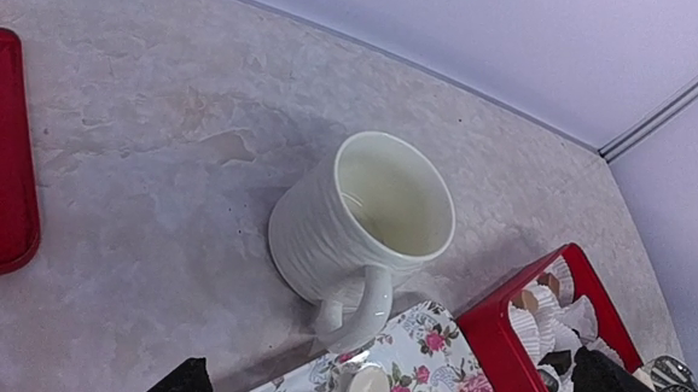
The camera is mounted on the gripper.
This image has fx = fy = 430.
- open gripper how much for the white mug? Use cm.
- approx. 8.5 cm
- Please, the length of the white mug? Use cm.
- approx. 12.1 cm
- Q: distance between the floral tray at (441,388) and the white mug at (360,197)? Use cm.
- approx. 15.6 cm
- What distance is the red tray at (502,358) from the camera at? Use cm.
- approx. 29.1 cm
